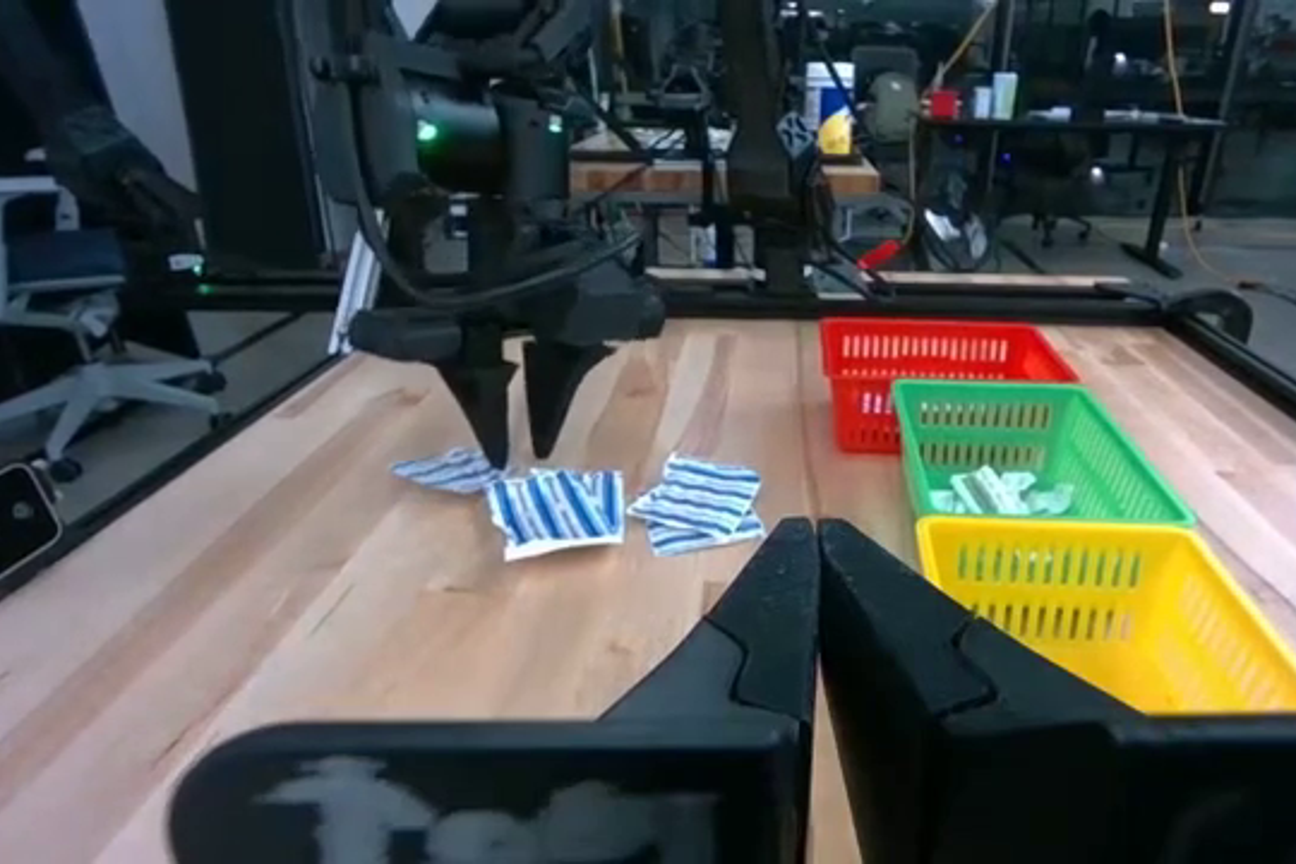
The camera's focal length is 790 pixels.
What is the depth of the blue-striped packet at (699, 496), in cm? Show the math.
Physical size ≈ 5.6 cm
Edge pixels: (654, 489), (751, 504)
Apparent size = √((751 - 654)² + (504 - 489)²) = 98 px
Depth = focal length × physical size / apparent size = 790 × 5.6 / 98 = 45.1 cm
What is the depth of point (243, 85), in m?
3.372
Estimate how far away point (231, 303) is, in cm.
75.9
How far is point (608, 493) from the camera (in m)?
0.438
